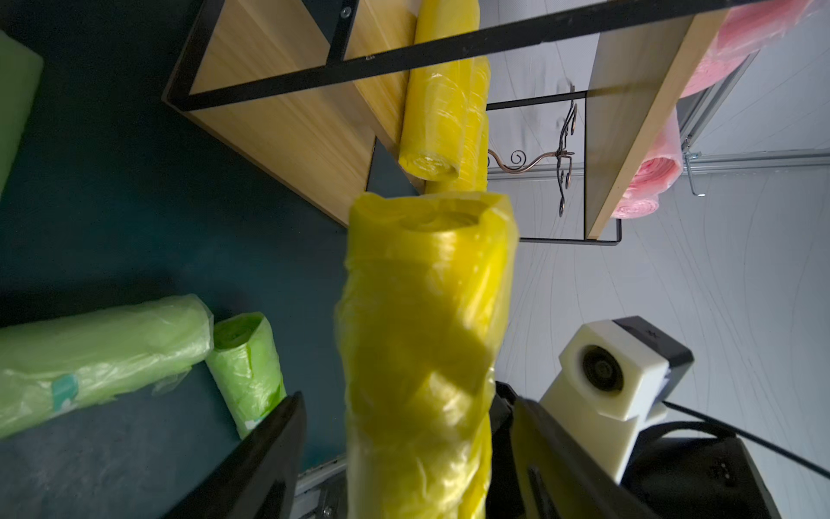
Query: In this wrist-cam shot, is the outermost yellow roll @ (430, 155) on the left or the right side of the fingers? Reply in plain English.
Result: With respect to the fingers, the outermost yellow roll @ (430, 155) is located on the right.
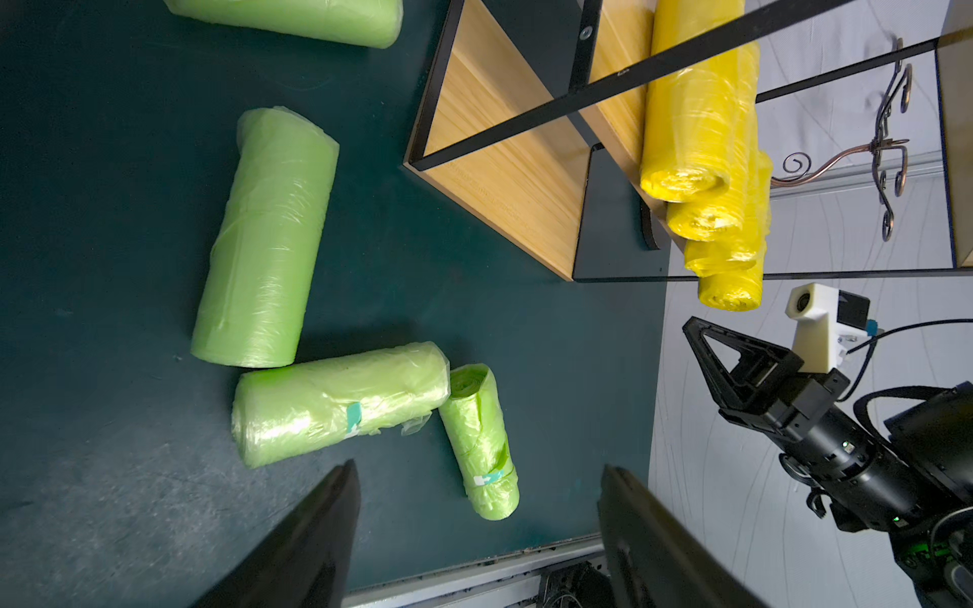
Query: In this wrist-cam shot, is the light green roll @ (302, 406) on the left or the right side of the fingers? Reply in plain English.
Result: With respect to the fingers, the light green roll @ (302, 406) is located on the left.
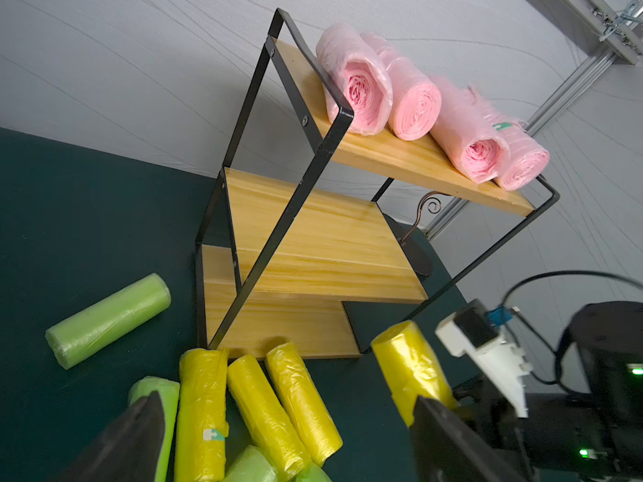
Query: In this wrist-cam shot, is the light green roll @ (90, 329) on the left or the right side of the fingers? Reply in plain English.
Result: With respect to the fingers, the light green roll @ (90, 329) is located on the left.
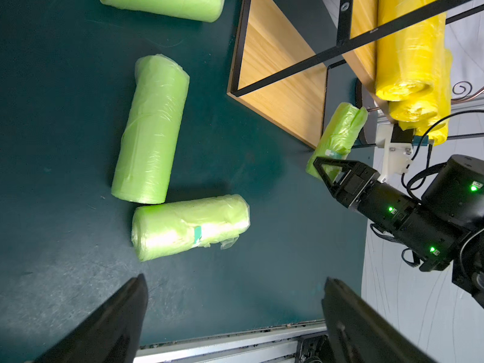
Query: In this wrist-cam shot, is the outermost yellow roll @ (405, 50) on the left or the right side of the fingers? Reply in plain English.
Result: With respect to the fingers, the outermost yellow roll @ (405, 50) is located on the right.
